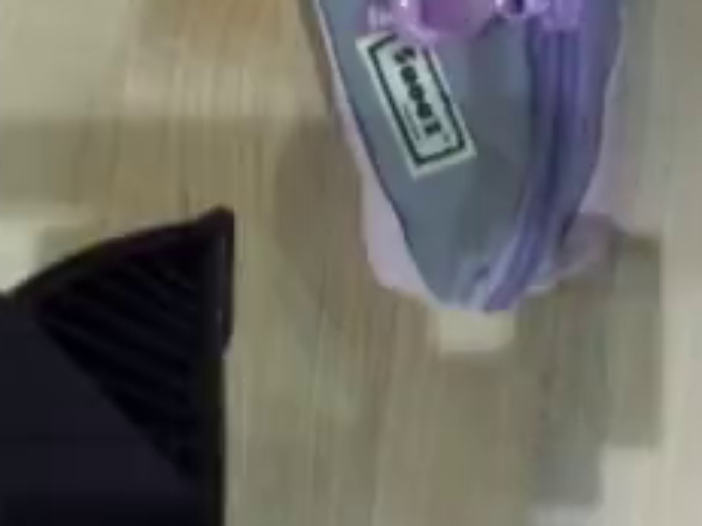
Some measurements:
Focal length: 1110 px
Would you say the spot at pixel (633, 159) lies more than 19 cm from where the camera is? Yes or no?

Yes.

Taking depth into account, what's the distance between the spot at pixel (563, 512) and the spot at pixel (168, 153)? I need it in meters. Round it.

0.16 m.

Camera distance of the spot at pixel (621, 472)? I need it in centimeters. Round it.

35 cm.

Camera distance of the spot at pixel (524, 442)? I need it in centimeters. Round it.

35 cm.

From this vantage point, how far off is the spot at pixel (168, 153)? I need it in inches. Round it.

13 in.

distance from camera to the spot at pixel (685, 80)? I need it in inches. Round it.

14 in.

